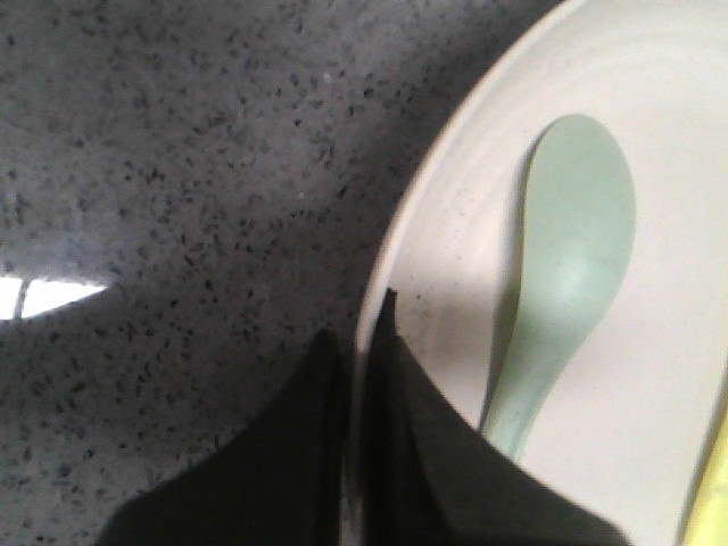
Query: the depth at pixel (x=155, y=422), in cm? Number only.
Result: 14.1
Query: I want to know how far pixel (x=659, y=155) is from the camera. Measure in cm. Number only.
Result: 17.0
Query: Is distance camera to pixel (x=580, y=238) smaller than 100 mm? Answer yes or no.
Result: No
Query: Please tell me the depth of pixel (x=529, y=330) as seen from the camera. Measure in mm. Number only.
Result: 161
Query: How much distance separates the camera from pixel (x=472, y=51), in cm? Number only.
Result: 15.7
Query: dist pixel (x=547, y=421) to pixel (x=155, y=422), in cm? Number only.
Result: 11.2
